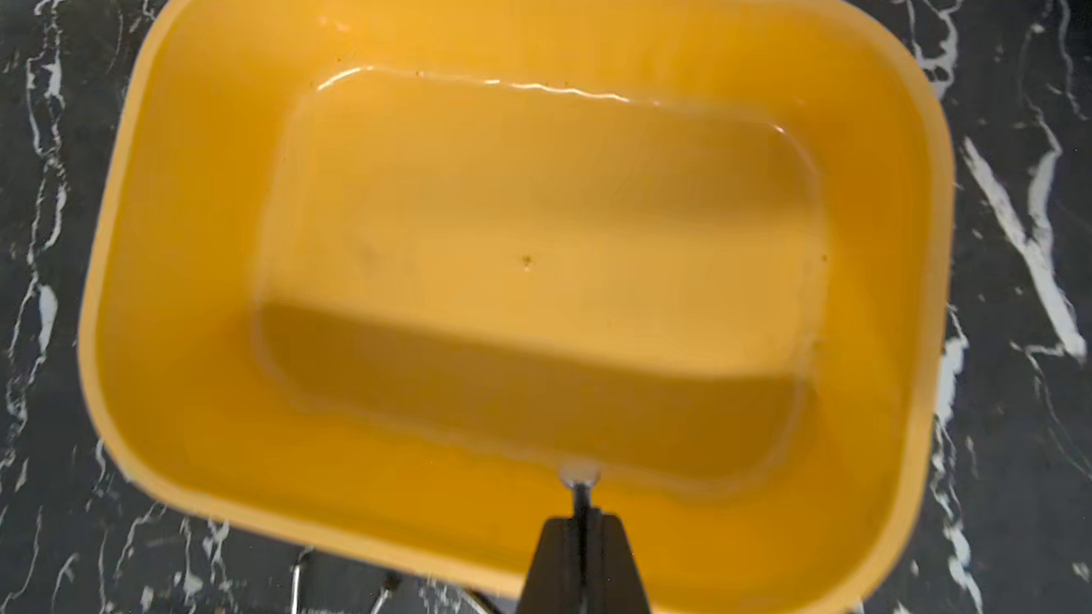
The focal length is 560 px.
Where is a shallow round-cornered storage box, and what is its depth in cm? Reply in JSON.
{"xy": [521, 223], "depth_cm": 22.3}
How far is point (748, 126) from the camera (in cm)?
21.4
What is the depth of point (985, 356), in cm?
20.2
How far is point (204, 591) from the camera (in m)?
0.228
